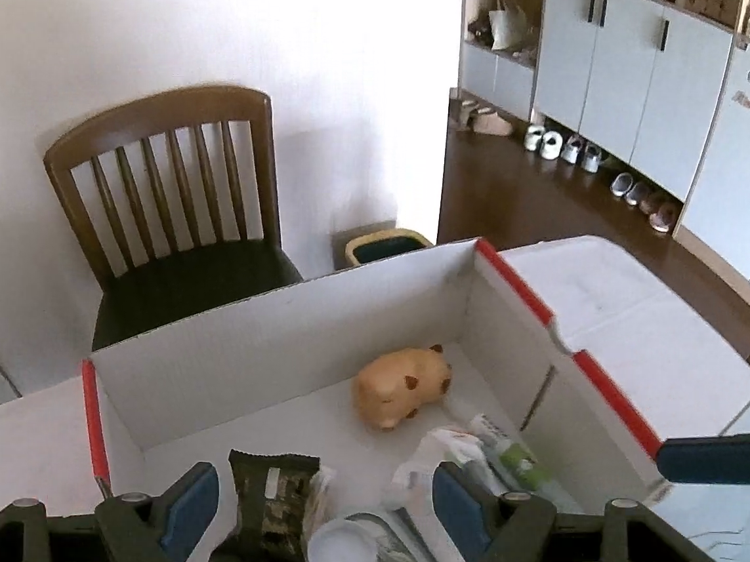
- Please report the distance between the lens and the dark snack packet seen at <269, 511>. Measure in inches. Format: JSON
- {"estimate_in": 10.5}
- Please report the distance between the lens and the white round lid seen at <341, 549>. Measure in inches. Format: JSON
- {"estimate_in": 10.5}
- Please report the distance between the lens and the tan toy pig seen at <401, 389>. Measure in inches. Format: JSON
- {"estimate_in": 12.8}
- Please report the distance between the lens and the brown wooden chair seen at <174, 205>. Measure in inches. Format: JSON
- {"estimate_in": 38.6}
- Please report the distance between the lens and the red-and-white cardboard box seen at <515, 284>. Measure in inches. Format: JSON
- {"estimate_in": 11.8}
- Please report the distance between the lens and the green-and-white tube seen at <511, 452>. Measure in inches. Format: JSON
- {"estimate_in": 12.4}
